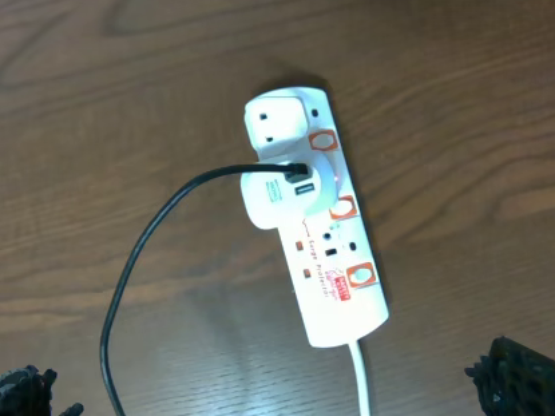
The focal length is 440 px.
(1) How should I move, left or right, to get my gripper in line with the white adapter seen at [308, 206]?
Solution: right
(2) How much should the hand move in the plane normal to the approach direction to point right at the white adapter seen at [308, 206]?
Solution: right 0.041 metres; down 0.040 metres
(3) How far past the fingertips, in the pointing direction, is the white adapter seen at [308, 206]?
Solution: 0.217 metres
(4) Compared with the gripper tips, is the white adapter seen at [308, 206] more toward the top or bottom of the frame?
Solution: top
